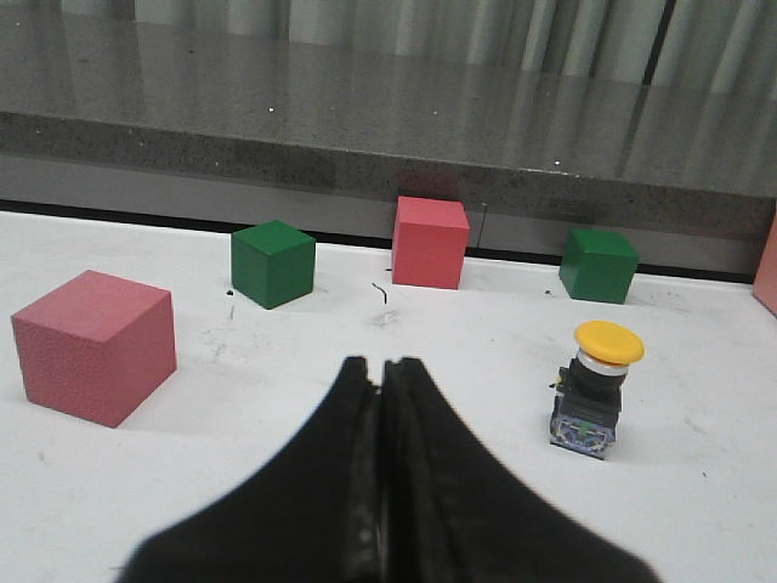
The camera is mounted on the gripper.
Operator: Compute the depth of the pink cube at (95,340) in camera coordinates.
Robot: 31.3 cm
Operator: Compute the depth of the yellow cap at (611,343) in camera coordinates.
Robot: 33.8 cm
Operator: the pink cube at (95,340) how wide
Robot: 9.5 cm
